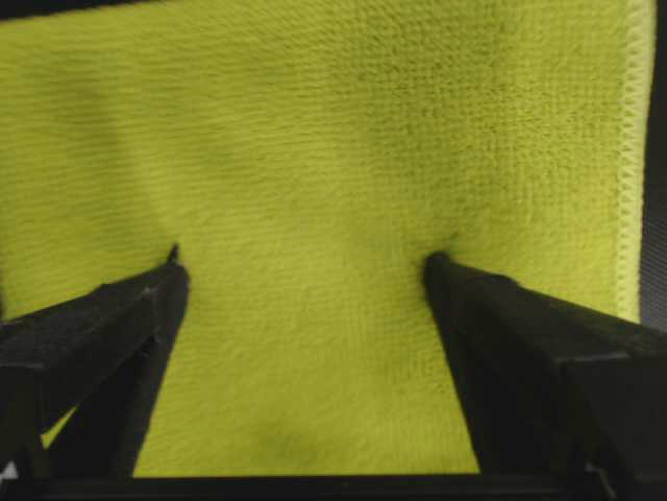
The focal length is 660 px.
[INFO] towel pixel: (314, 125)
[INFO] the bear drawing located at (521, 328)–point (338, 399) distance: No bear drawing in view.
[INFO] further back: point (60, 66) or point (317, 429): Point (317, 429).
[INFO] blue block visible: No.
